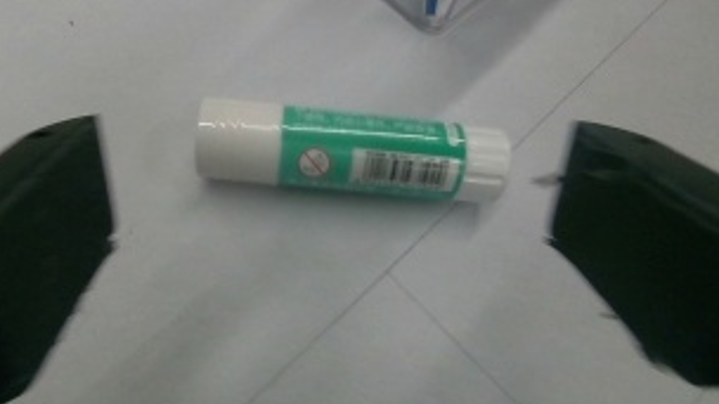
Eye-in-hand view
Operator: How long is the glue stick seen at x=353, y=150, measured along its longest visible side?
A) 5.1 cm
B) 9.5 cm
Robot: B) 9.5 cm
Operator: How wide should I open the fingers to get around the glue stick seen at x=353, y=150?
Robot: 2.4 cm
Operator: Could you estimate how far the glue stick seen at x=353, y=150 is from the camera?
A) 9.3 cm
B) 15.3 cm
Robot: B) 15.3 cm
